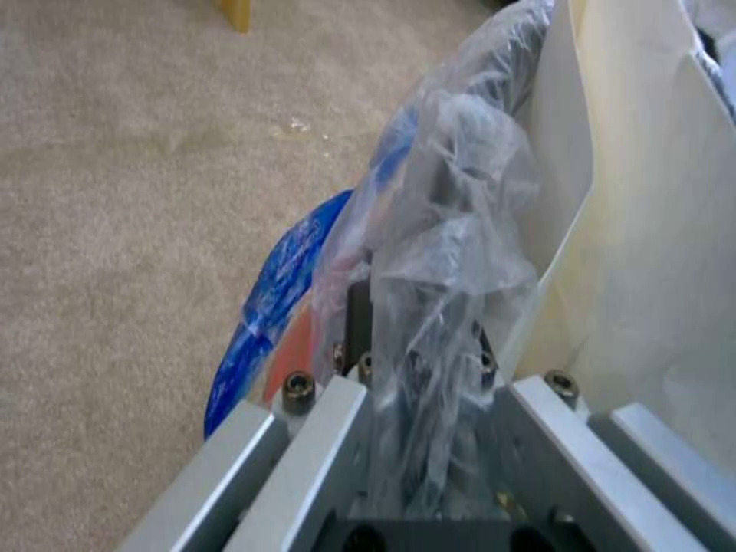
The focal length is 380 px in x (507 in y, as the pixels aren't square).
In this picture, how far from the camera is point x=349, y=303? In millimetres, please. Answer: About 115mm from the camera.
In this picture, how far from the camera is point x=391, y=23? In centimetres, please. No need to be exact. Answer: It's roughly 124cm from the lens.
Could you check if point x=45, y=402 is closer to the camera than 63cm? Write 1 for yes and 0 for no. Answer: 1
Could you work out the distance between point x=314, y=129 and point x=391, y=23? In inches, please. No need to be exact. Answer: Estimated: 27in.
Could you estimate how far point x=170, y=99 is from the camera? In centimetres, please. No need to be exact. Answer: Close to 63cm.
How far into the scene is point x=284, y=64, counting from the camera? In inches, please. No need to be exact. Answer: Its depth is about 33in.
